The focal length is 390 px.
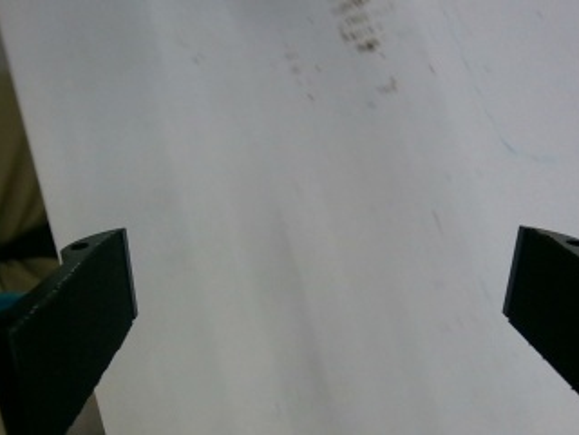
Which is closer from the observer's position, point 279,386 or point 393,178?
point 279,386

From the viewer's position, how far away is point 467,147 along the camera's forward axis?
0.27 meters

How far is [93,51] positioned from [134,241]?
0.14 metres

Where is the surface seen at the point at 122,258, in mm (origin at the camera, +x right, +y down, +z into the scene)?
(-39, 10, 91)

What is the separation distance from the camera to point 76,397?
0.07m

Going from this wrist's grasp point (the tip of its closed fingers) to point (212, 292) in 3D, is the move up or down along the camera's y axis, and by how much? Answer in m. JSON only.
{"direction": "down", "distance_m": 0.040}

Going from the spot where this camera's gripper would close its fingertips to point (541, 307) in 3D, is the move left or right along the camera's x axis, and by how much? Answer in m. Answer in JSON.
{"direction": "right", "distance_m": 0.050}

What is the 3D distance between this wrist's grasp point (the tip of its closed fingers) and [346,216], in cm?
14.7

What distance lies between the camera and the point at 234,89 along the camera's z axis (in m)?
0.27

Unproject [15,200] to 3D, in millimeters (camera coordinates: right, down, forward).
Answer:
(-286, -18, 398)

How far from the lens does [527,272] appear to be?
0.09m

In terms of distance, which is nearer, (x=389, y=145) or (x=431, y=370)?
(x=431, y=370)

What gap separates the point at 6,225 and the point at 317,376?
37.4 centimetres

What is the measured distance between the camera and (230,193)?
10.00 inches

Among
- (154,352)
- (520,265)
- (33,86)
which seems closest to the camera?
(520,265)

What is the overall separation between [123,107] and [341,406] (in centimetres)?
23.6

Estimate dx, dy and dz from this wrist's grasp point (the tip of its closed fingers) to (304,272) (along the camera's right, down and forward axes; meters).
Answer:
(0.005, 0.028, 0.136)

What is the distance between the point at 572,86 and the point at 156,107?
0.29 m

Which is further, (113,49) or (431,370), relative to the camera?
(113,49)

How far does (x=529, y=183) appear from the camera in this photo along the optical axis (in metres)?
0.27

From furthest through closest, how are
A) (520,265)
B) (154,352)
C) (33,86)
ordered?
1. (33,86)
2. (154,352)
3. (520,265)

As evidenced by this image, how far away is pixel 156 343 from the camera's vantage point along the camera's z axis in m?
0.24

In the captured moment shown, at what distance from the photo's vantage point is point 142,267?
0.24m

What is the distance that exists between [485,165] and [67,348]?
0.880 ft

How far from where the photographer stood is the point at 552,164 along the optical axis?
270 millimetres

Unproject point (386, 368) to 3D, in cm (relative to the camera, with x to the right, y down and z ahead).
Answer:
(5.9, 9.2, 24.2)

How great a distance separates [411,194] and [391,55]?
100 mm
